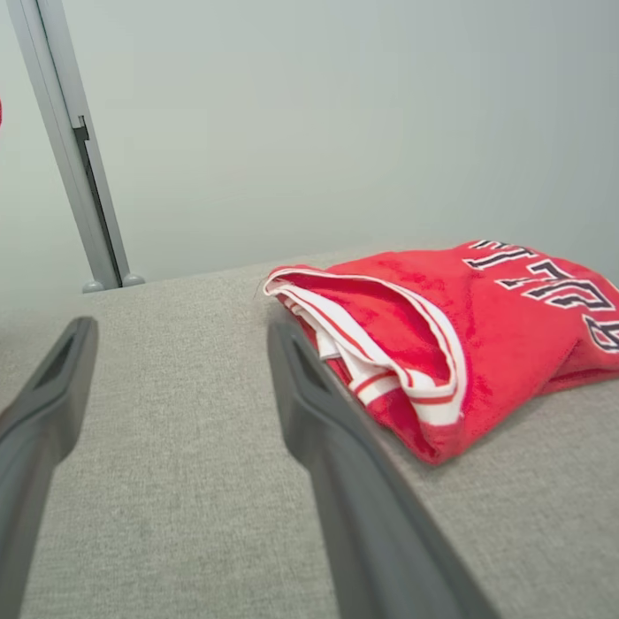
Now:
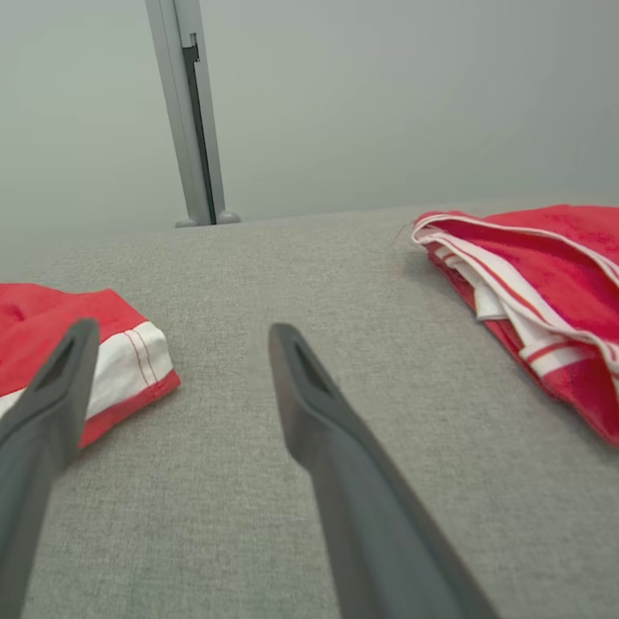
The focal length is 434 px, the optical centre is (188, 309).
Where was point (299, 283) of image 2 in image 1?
[172, 340]
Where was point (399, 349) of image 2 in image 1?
[253, 394]
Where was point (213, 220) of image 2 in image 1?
[120, 283]
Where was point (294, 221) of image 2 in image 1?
[177, 282]
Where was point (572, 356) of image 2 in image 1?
[389, 385]
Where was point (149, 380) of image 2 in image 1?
hidden
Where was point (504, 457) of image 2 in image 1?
hidden
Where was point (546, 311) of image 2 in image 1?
[369, 347]
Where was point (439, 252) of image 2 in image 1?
[287, 302]
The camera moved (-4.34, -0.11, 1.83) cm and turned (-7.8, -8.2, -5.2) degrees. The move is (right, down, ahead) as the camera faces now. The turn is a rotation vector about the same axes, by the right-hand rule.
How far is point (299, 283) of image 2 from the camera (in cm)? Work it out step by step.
In image 1: (172, 340)
Lens distortion: small
With the camera's turn undone = (172, 340) rotated by (7.8, 8.2, 5.2) degrees = (234, 282)
Parallax in x = 234 - 299 = -65 px
Pixels from centre = 234 - 188 = 46 px
Depth = (focal length * move right - pixels from centre * move ahead) / parallax = (434 * (-4.34) - 46 * 1.83) / (-65) = (-1883.56 - 84.18) / (-65) = -1967.74 / (-65) = 30.3 cm
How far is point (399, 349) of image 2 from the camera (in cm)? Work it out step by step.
In image 1: (253, 394)
Lens distortion: small
With the camera's turn undone = (253, 394) rotated by (7.8, 8.2, 5.2) degrees = (311, 344)
Parallax in x = 311 - 399 = -88 px
Pixels from centre = 311 - 188 = 123 px
Depth = (focal length * move right - pixels from centre * move ahead) / parallax = (434 * (-4.34) - 123 * 1.83) / (-88) = (-1883.56 - 225.09) / (-88) = -2108.65 / (-88) = 24.0 cm
